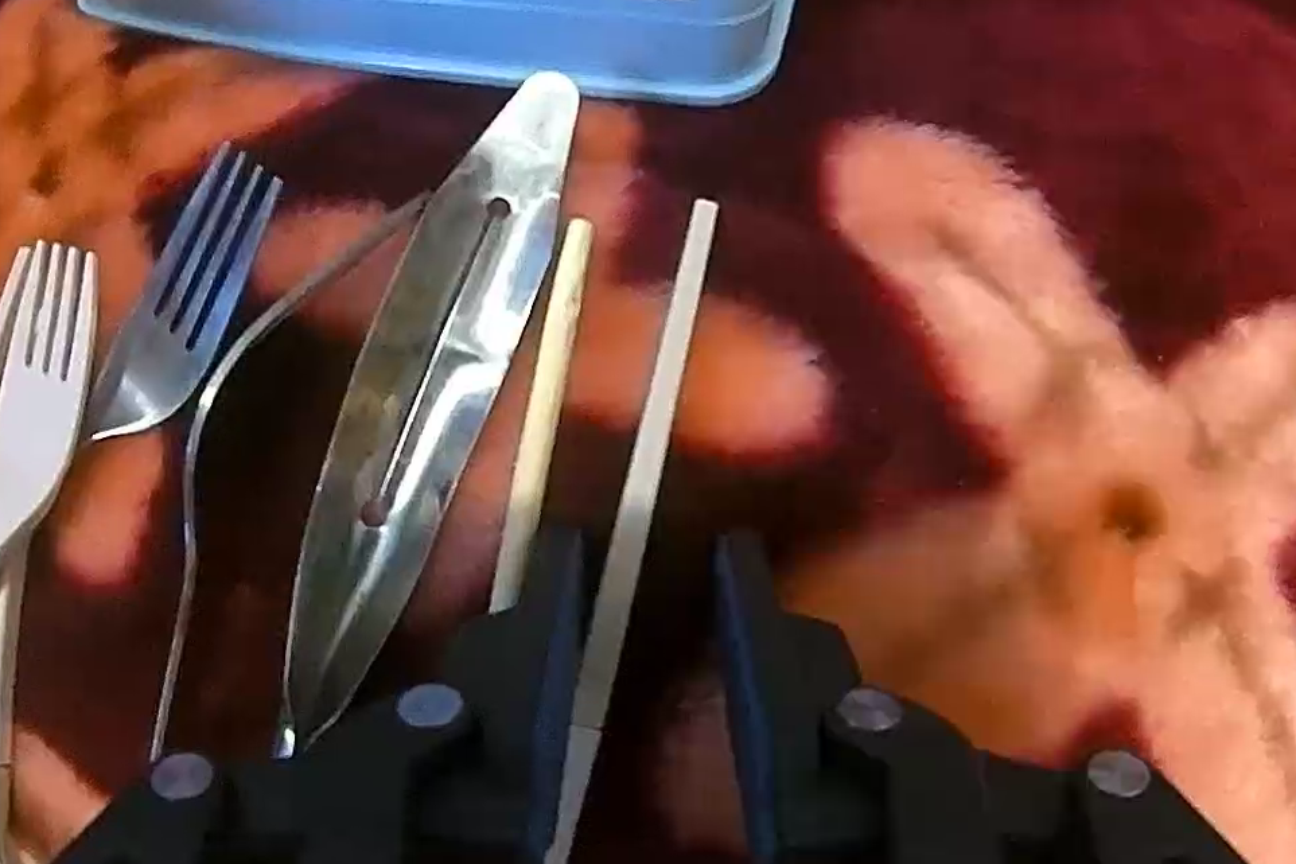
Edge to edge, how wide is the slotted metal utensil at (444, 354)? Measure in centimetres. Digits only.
2.2
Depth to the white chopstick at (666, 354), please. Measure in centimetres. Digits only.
13.3
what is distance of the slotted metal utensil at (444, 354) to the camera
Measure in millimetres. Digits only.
127
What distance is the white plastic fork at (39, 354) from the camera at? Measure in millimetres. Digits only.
122
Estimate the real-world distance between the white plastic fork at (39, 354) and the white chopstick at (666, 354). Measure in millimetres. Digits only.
115
